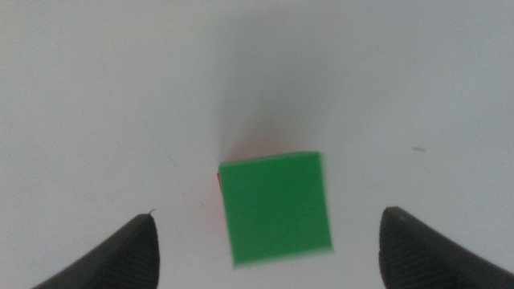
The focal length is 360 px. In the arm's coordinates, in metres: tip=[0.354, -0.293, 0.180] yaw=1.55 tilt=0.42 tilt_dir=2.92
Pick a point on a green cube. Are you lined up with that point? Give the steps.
Green cube: at (271, 185)
Where the gripper would land: (260, 210)
Offset right in the image: about 0.006 m
Offset up in the image: about 0.012 m
Image right, in the arm's axes = (cos(yaw), sin(yaw)) = (cos(1.55), sin(1.55)) = (0.021, 1.000)
Image up, in the arm's axes = (-sin(yaw), cos(yaw)) = (-1.000, 0.021)
Move = offset right * image right + offset up * image up = 0.006 * (0.021, 1.000) + 0.012 * (-1.000, 0.021) = (-0.012, 0.006) m
Target = tip + move = (0.354, -0.293) + (-0.012, 0.006) = (0.342, -0.287) m
Length of the move = sqrt((-0.012)^2 + 0.006^2) = 0.013 m
Lined up (within 0.02 m)? 0.013 < 0.02, so yes
